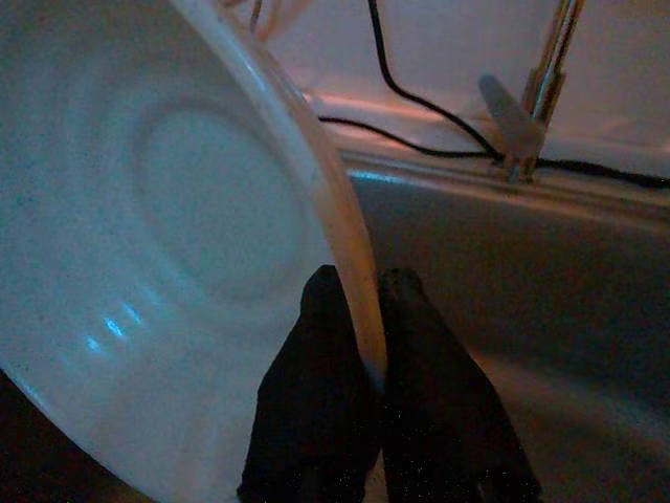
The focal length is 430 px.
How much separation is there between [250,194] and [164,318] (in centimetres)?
7.5

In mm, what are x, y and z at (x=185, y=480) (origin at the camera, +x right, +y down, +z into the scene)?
(-52, 82, 146)

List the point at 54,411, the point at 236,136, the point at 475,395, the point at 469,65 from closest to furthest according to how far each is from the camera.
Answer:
the point at 475,395
the point at 236,136
the point at 54,411
the point at 469,65

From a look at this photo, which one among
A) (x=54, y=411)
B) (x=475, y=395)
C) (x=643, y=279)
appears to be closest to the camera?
(x=475, y=395)

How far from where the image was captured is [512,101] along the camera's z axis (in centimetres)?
31.7

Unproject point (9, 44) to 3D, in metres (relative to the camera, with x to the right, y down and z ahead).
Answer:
(-0.087, -0.055, 0.112)

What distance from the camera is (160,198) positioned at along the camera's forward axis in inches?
5.73

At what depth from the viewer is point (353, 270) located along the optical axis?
0.064 m

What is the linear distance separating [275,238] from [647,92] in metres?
0.408

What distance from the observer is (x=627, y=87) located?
1.222ft

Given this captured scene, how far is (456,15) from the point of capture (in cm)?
37.0

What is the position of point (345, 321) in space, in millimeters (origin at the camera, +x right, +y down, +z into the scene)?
(2, 12, 70)

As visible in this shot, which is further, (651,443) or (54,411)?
(651,443)

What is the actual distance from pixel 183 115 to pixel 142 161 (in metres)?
0.030

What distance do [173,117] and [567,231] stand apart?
0.310 m

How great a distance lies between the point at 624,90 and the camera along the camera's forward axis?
37.4 centimetres

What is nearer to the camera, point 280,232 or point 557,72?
point 280,232

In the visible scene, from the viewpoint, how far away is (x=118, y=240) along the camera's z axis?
0.160 metres

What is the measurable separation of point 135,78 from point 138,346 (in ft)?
0.336

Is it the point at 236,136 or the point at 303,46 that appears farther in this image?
the point at 303,46

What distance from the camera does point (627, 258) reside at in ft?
1.052

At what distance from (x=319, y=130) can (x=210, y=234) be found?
0.091m

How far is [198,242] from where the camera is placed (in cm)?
14.9
